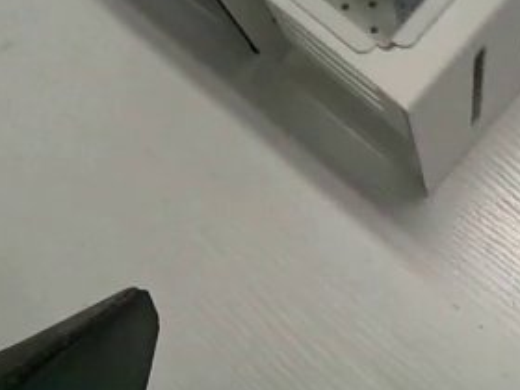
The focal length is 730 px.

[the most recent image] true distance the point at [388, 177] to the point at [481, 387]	0.10 m
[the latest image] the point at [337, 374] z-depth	0.32 m
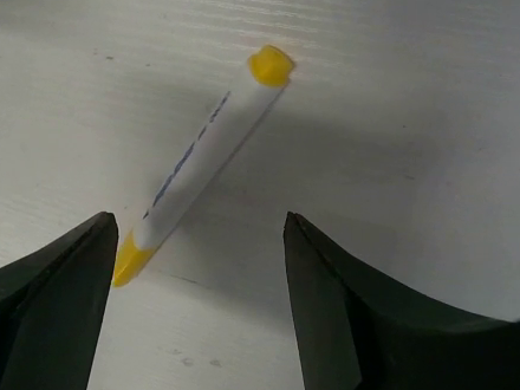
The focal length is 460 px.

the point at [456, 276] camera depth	0.16 m
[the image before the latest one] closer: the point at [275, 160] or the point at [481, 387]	the point at [481, 387]
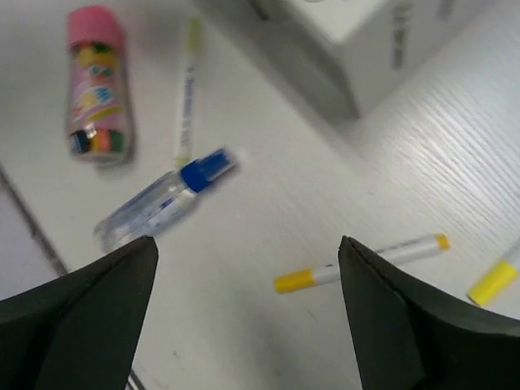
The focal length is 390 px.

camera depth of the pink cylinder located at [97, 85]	0.31 m
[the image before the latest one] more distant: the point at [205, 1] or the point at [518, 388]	the point at [205, 1]
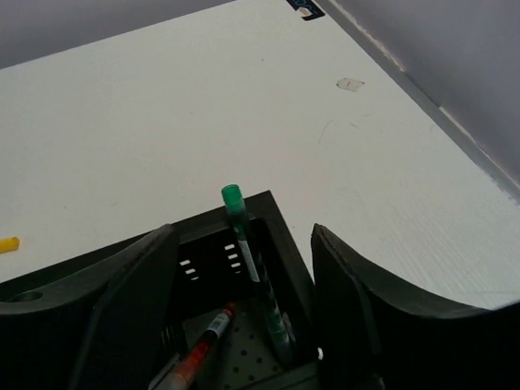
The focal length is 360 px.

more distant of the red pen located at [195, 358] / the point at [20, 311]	the red pen located at [195, 358]
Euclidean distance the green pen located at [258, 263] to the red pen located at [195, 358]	0.06 m
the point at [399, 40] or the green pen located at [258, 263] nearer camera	the green pen located at [258, 263]
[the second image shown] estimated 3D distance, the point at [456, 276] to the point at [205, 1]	0.12 m
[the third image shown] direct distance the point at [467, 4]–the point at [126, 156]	0.27 m
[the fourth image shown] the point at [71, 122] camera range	0.45 m
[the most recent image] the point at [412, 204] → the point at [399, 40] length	0.25 m
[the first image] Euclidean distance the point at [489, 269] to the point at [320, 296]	0.08 m
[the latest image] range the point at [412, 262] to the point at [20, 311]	0.30 m
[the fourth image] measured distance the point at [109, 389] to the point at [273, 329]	0.15 m
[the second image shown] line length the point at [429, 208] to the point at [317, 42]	0.06 m
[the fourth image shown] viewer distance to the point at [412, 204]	0.34 m
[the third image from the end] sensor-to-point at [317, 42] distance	0.13 m
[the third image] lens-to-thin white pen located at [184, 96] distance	0.32 m
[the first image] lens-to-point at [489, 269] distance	0.31 m
